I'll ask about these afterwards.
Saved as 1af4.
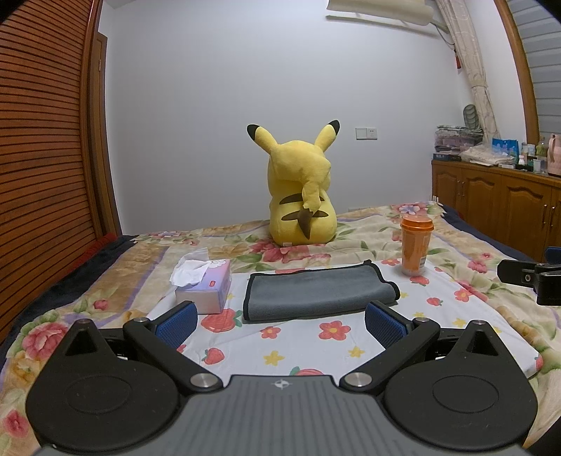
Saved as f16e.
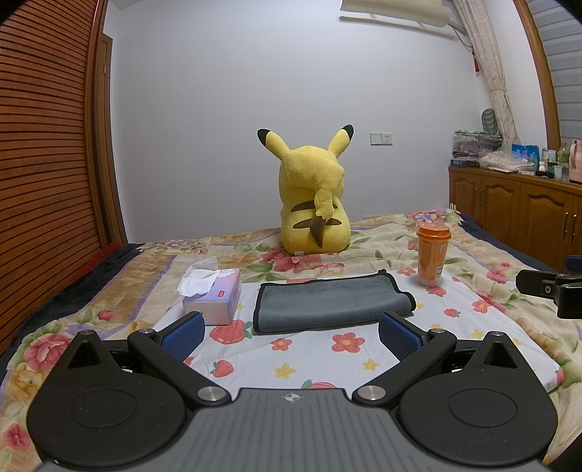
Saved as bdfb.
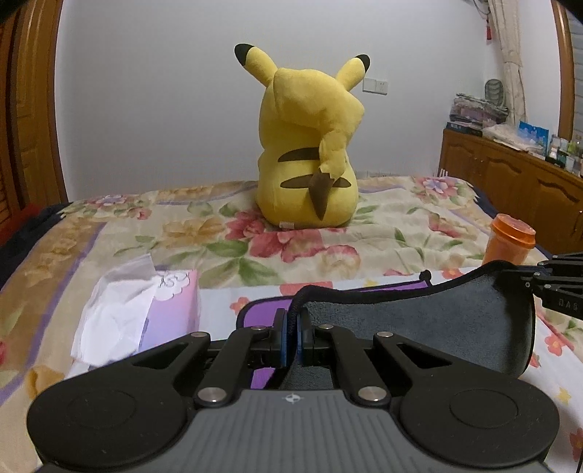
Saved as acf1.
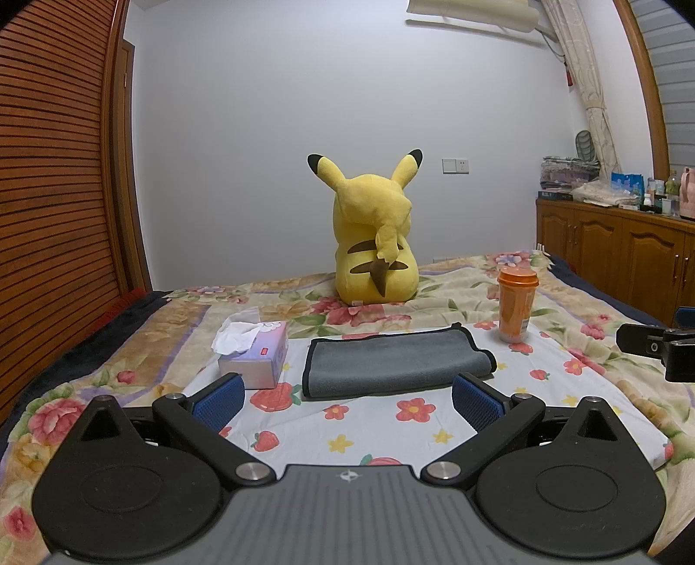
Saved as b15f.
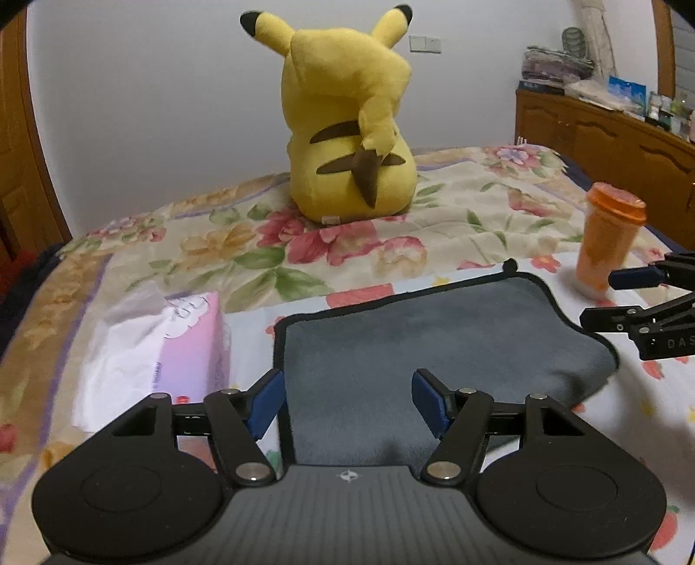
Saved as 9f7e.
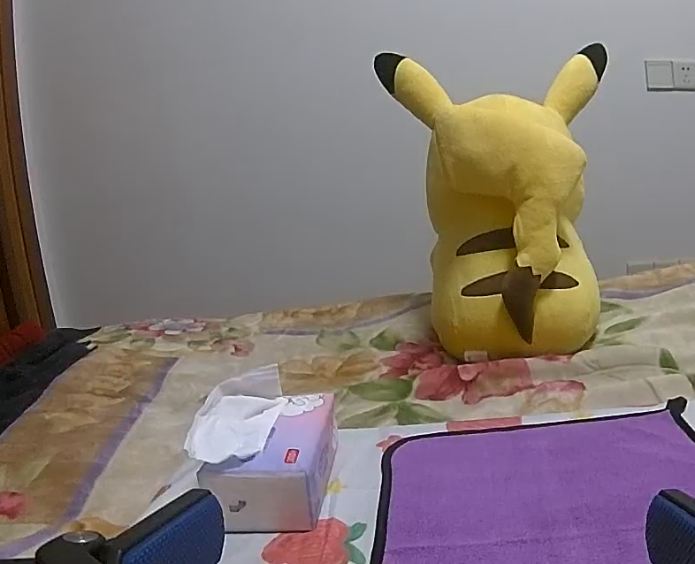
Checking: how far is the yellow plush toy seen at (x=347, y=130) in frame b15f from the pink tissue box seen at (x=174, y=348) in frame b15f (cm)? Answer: ~41.7 centimeters
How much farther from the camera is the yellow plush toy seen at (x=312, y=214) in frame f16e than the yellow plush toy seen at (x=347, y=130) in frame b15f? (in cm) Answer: 36.7 centimeters
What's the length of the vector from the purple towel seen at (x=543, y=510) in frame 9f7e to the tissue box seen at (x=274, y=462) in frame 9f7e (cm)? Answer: ~21.0 centimeters
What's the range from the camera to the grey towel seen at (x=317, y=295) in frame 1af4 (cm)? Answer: ~50.8 centimeters
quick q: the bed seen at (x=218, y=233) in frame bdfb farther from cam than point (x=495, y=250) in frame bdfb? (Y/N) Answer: Y
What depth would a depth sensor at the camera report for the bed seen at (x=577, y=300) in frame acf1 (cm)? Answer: ~76.6 centimeters
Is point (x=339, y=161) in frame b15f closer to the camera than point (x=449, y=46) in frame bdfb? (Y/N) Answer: Y
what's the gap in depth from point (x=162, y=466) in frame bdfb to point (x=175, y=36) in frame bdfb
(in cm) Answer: ~95.9 centimeters
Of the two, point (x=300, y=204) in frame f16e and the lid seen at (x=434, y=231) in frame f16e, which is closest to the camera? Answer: the lid seen at (x=434, y=231) in frame f16e
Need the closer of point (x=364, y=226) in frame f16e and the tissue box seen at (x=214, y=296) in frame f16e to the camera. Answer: the tissue box seen at (x=214, y=296) in frame f16e
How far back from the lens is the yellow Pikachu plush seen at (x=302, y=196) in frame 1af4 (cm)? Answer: ~84.3 centimeters
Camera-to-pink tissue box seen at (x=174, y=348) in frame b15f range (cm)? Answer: ~22.3 centimeters
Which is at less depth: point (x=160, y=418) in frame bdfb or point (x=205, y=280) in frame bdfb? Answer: point (x=160, y=418) in frame bdfb
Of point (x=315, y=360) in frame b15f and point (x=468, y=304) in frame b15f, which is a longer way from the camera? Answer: point (x=468, y=304) in frame b15f
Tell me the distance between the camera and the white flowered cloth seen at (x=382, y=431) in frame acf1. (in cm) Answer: ~38.2 centimeters
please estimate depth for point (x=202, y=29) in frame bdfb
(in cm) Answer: ~101.3 centimeters
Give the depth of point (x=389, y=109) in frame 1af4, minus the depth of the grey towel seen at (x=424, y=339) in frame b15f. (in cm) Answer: 139.5 centimeters
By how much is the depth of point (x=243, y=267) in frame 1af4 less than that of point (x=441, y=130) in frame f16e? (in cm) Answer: 96.9 centimeters
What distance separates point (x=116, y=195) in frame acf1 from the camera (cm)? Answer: ~76.0 centimeters
